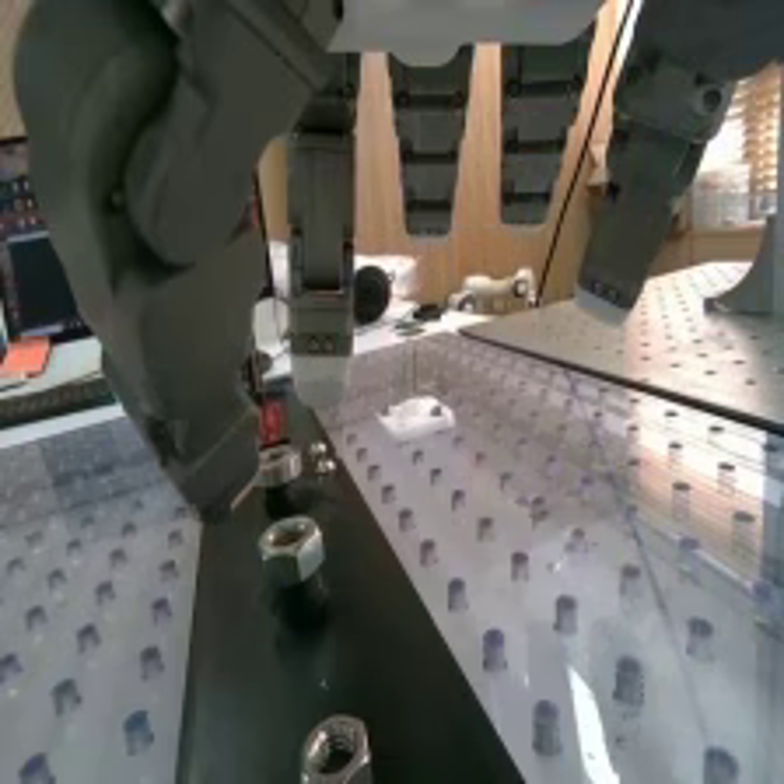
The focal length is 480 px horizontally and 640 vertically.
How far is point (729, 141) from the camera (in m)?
2.529
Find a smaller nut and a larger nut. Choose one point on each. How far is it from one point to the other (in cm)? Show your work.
Smaller nut: at (337, 754), depth ~ 9.2 cm
Larger nut: at (292, 551), depth ~ 14.3 cm
Offset across the image ~ 2.6 cm
Depth offset = 14.3 - 9.2 = 5.1 cm
Total distance = sqrt(offset across the image**2 + depth offset**2) = sqrt(2.6**2 + 5.1**2) = 5.7 cm
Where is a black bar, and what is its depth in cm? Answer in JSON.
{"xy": [243, 673], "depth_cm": 13.3}
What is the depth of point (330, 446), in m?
0.271
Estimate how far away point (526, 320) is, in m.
0.531
